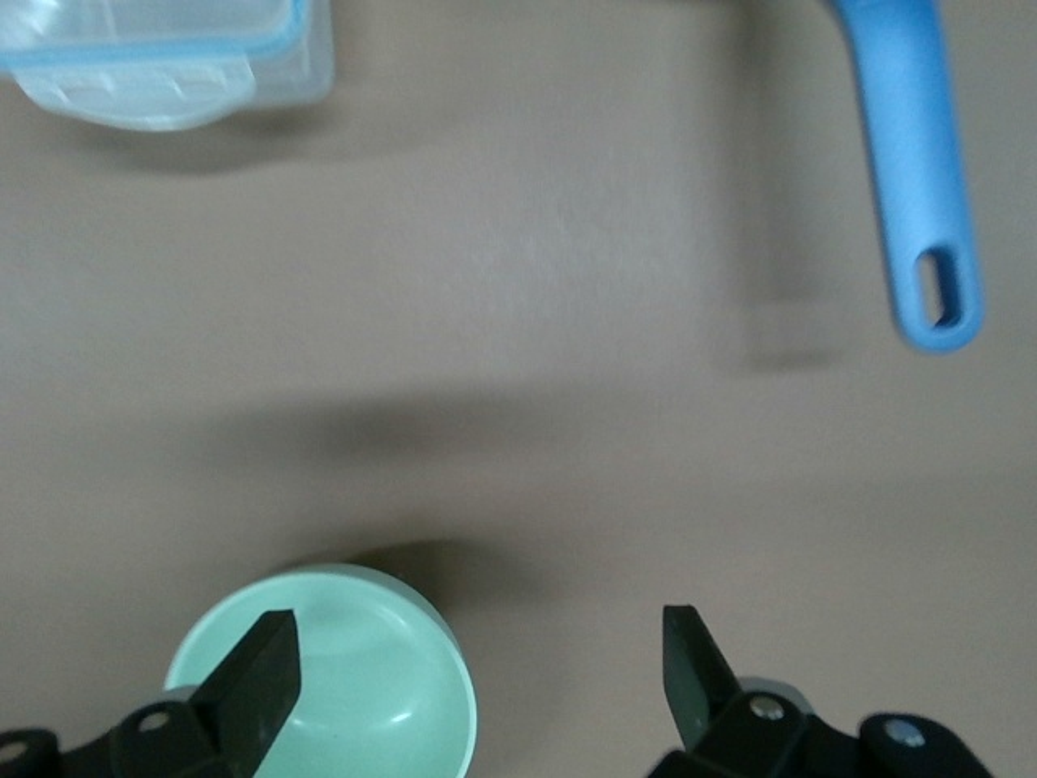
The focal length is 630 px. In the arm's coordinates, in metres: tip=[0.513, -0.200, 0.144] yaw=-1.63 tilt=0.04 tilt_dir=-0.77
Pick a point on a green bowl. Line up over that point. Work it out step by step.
Green bowl: pixel (386, 701)
Spot straight below the gripper: (490, 489)
Gap right in the picture: about -0.053 m
Gap up in the picture: about -0.104 m
Picture right, in the arm's axes = (cos(yaw), sin(yaw)) = (cos(-1.63), sin(-1.63)) = (-0.059, -0.998)
Picture up, in the arm's axes = (-sin(yaw), cos(yaw)) = (0.998, -0.059)
Move = gap right * picture right + gap up * picture up = -0.053 * (-0.059, -0.998) + (-0.104) * (0.998, -0.059) = (-0.101, 0.059) m
Goal = tip + move = (0.513, -0.200) + (-0.101, 0.059) = (0.412, -0.141) m
Distance to move = sqrt((-0.101)^2 + 0.059^2) = 0.117 m
Lined up before the move (within 0.02 m)? 0.117 >= 0.02, so no
